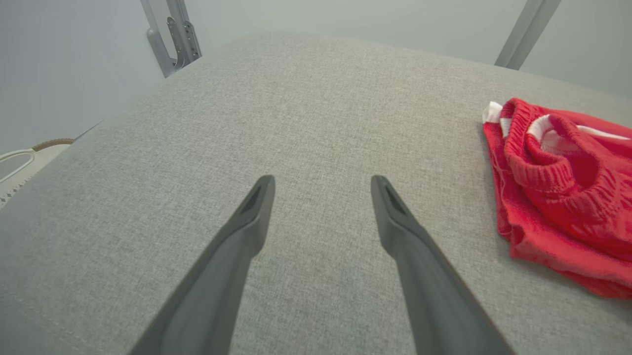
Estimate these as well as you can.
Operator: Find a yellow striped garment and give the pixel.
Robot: The camera can't see the yellow striped garment from here.
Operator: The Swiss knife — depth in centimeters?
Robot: I can't spot any Swiss knife.
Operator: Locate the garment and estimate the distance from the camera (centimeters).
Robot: (563,197), 13.0 cm
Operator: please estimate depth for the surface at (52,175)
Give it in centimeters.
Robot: Somewhere near 17.9 cm.
